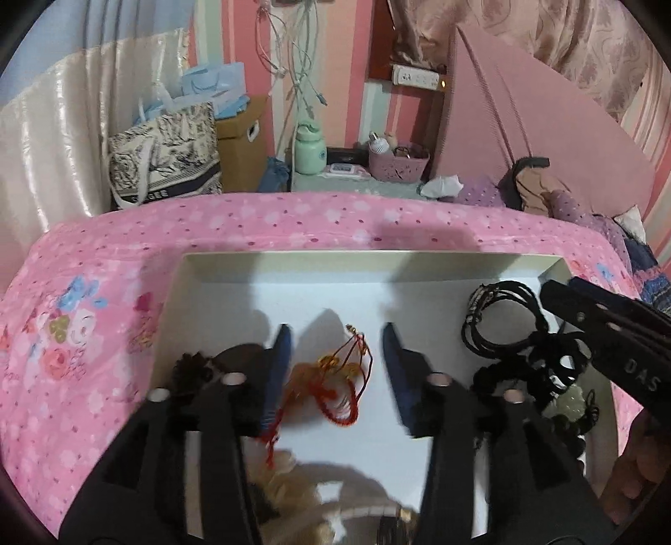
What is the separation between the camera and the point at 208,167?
18.23 inches

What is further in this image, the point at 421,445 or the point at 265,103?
the point at 265,103

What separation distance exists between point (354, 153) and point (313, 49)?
15.24 inches

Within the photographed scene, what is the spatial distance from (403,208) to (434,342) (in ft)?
0.41

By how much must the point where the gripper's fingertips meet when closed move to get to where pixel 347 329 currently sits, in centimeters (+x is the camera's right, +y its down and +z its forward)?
(0.8, 0.6, 3.4)

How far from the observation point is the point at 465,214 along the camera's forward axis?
0.776ft

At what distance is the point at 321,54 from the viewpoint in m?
0.57

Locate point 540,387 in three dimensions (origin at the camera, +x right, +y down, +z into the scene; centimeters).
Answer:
(14.0, 8.2, 12.1)

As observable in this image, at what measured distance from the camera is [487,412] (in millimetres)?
62

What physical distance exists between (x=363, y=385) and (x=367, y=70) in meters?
0.82

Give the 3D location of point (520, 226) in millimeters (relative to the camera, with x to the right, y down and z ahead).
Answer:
(215, -48, 242)

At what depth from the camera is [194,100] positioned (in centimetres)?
50.3

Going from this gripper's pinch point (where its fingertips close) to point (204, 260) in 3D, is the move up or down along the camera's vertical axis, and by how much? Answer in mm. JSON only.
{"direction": "up", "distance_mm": 39}

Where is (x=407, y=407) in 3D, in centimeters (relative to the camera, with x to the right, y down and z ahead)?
(2.4, 4.6, 7.3)

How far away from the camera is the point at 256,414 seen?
0.07 meters

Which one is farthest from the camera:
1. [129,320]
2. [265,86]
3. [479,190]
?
[479,190]

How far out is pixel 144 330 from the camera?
5.81 inches

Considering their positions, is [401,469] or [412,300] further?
[412,300]

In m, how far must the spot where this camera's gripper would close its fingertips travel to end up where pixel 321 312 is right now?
0.04

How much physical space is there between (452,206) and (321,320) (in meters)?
0.18

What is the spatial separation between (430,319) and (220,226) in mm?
186

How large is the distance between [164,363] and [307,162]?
766 mm

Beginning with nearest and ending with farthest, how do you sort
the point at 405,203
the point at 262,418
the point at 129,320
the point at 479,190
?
1. the point at 262,418
2. the point at 129,320
3. the point at 405,203
4. the point at 479,190

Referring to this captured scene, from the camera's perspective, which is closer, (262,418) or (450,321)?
(262,418)

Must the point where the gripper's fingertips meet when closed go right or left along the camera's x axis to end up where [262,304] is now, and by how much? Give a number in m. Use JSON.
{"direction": "left", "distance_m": 0.050}

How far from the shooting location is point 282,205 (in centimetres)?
22.9

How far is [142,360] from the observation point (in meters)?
0.13
